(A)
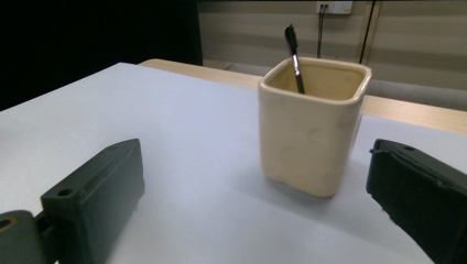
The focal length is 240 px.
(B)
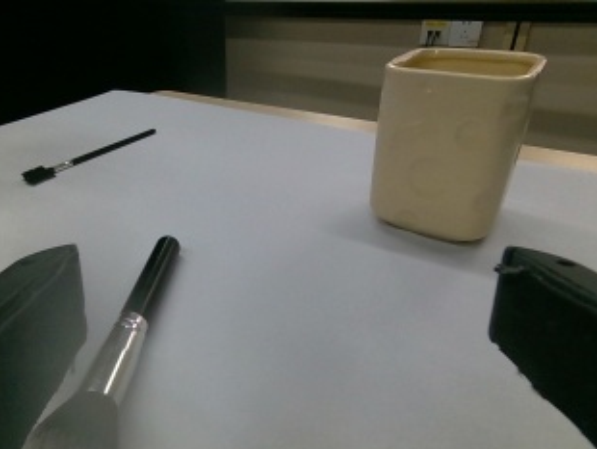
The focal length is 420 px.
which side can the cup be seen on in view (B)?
right
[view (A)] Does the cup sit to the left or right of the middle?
right
